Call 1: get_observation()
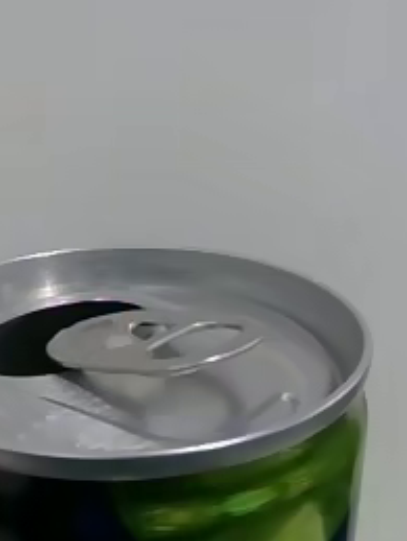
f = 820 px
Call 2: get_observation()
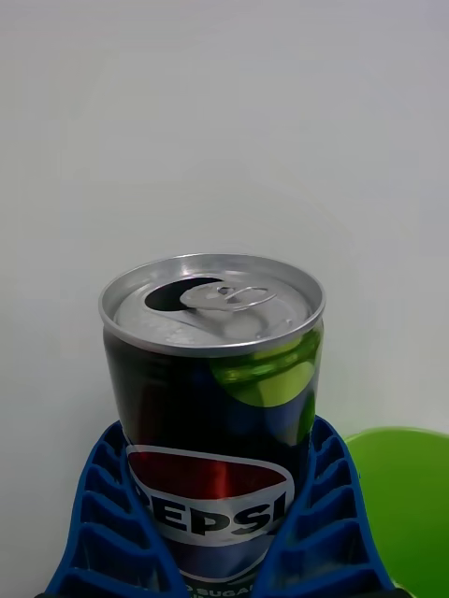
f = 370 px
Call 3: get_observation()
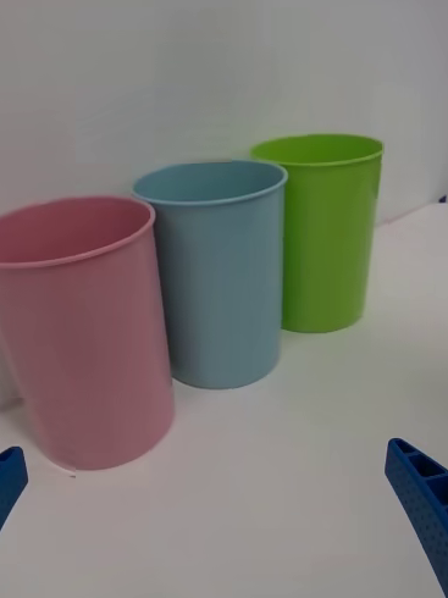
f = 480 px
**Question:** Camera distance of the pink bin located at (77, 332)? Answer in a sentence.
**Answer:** From the lens, the pink bin located at (77, 332) is about 0.378m away.

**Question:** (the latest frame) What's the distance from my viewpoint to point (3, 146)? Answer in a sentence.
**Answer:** The estimated depth of point (3, 146) from the camera is 0.454m.

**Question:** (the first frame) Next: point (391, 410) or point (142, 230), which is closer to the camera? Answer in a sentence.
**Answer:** In the depth comparison of point (391, 410) and point (142, 230), the closer one is point (142, 230).

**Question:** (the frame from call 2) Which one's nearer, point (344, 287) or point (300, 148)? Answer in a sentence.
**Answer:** Between point (300, 148) and point (344, 287), the nearer to the camera turns out to be point (300, 148).

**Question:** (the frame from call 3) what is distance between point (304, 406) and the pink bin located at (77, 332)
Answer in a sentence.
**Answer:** In the real scene, point (304, 406) and the pink bin located at (77, 332) are separated by 0.261m, point to point.

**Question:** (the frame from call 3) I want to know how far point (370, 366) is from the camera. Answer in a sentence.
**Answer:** From the lens, point (370, 366) is about 0.568m away.

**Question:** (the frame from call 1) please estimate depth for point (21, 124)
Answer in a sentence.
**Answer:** The camera is separated from point (21, 124) by 0.266m.

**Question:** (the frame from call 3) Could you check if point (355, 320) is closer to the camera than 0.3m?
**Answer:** no

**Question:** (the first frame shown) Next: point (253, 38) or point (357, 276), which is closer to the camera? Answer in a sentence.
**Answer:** In the comparison between point (253, 38) and point (357, 276), the closer to the camera is point (253, 38).

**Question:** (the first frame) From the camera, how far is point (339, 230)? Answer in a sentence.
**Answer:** The scene depth at point (339, 230) is 0.362m.

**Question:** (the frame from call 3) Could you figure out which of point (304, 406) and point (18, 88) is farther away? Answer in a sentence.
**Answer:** Seen from the camera, of point (304, 406) and point (18, 88) the further one is point (304, 406).

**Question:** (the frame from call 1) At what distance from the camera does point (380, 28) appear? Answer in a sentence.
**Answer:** Relative to the camera, point (380, 28) sits at a depth of 0.357m.

